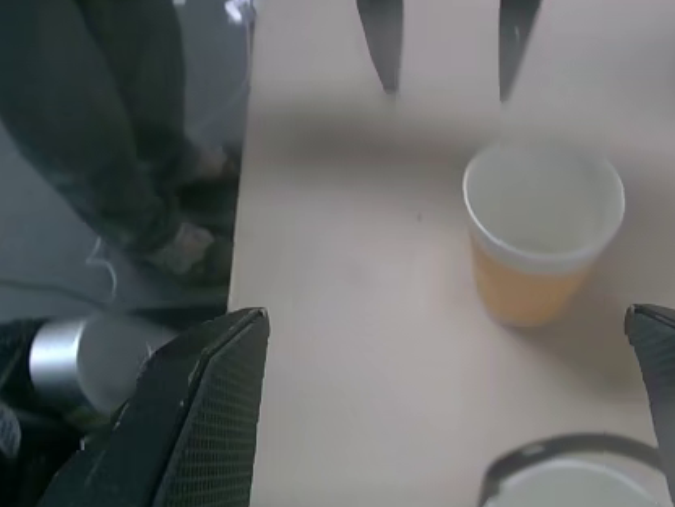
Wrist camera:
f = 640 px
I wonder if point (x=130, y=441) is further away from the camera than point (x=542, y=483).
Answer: no
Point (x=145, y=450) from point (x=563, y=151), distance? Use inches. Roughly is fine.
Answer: approximately 11 inches
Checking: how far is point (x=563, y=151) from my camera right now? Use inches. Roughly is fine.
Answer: approximately 12 inches
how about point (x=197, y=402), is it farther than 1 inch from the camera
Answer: yes
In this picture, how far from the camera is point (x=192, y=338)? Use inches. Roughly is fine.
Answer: approximately 3 inches
